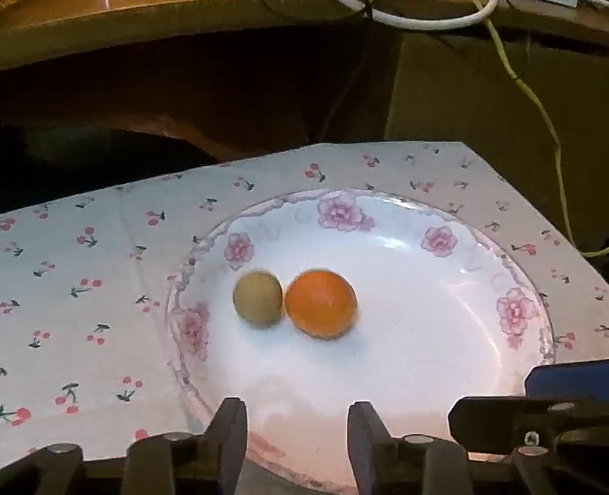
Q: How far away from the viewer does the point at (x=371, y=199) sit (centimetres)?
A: 29.6 cm
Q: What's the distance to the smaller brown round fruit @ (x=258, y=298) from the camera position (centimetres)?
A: 24.5 cm
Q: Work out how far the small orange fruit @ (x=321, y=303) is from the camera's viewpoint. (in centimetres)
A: 24.0 cm
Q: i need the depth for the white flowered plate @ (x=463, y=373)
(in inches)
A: 9.4 in
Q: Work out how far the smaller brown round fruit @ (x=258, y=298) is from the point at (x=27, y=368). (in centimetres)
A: 12.1 cm
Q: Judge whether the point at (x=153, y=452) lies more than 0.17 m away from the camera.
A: no
